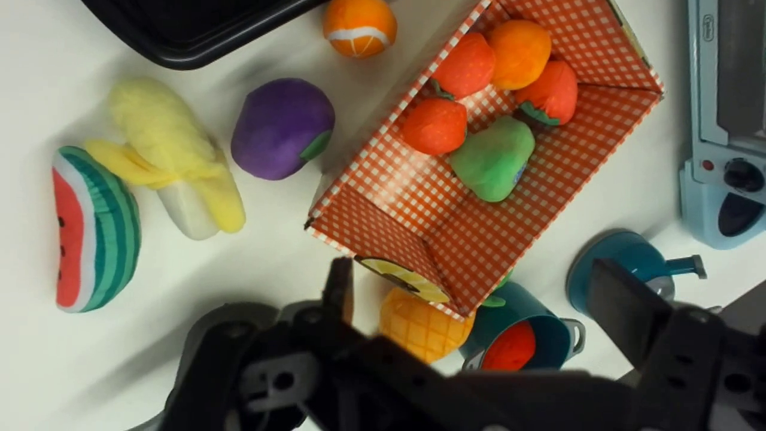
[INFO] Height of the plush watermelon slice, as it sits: 0.049 metres
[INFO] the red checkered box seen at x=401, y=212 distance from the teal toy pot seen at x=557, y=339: 0.236 metres
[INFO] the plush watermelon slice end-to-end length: 0.117 metres
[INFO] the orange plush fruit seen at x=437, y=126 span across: 0.054 metres
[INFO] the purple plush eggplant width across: 0.067 metres
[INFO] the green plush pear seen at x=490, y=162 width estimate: 0.078 metres
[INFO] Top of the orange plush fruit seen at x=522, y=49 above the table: 0.055 metres
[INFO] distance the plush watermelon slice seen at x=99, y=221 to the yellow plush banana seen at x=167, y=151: 0.075 metres
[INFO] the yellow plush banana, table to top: 0.067 metres
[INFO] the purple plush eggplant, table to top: 0.063 metres
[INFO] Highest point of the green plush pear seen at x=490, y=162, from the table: 0.072 metres
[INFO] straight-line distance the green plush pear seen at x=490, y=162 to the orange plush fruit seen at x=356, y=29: 0.156 metres
